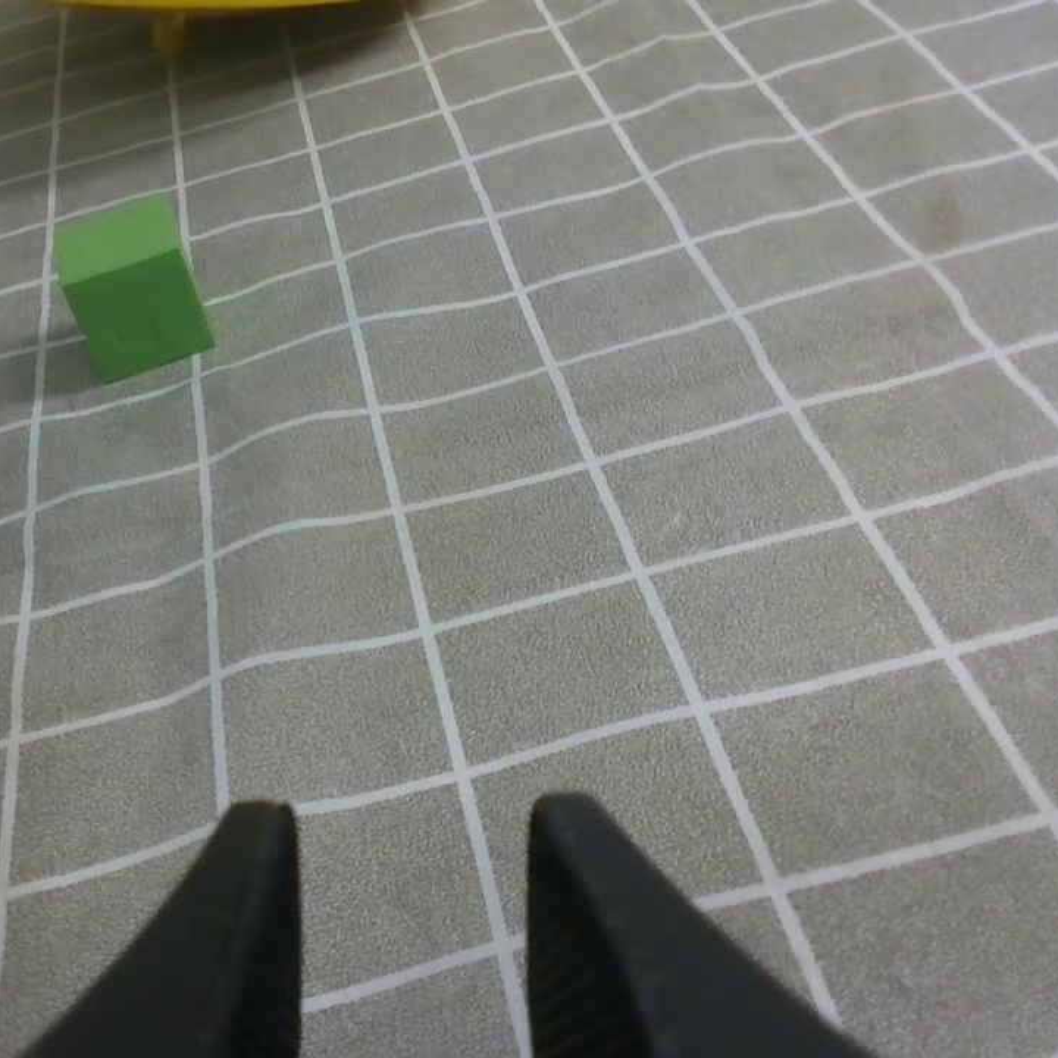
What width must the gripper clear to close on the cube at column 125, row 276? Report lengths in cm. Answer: 3.6 cm
